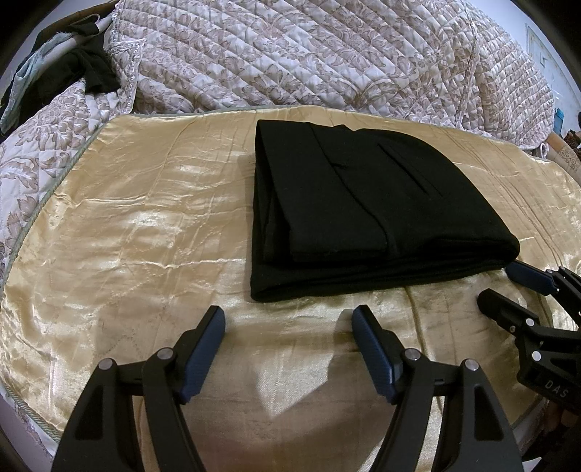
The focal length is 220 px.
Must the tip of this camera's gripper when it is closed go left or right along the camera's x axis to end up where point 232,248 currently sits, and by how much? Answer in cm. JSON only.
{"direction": "left", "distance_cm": 3.6}

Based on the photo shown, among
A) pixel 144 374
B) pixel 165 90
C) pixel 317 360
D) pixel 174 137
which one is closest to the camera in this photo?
pixel 144 374

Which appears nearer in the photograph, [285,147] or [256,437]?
[256,437]

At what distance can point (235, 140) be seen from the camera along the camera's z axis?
261mm

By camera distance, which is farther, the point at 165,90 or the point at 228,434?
the point at 165,90

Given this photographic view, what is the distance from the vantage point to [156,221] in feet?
0.55

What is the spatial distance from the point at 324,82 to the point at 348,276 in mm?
389

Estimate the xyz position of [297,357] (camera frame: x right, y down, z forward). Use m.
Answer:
(0.005, 0.053, 0.100)

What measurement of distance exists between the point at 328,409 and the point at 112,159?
365 mm

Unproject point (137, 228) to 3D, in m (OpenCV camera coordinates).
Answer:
(-0.129, -0.018, 0.161)

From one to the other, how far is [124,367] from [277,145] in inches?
7.11

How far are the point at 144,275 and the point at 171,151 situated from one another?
0.597 ft

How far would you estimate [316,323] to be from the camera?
11.2 centimetres

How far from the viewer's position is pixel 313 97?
345 millimetres

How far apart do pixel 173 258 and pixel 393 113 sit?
487mm

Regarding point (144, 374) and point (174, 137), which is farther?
point (174, 137)

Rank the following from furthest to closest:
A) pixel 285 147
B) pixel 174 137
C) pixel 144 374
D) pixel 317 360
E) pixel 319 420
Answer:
1. pixel 174 137
2. pixel 285 147
3. pixel 317 360
4. pixel 319 420
5. pixel 144 374

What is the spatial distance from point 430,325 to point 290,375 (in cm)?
8.3

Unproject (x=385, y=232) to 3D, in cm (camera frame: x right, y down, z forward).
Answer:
(5.2, -0.9, 10.9)

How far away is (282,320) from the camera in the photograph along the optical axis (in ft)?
0.37

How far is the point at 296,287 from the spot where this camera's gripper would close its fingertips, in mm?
19

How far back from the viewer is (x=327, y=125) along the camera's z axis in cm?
28.2

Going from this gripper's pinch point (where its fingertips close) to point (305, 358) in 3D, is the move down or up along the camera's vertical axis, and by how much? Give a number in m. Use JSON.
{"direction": "down", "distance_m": 0.019}

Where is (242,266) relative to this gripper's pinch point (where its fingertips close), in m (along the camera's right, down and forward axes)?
(-0.027, -0.024, 0.008)

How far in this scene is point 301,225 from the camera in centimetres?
11.1

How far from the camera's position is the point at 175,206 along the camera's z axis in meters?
0.18

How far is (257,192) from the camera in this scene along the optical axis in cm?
15.3
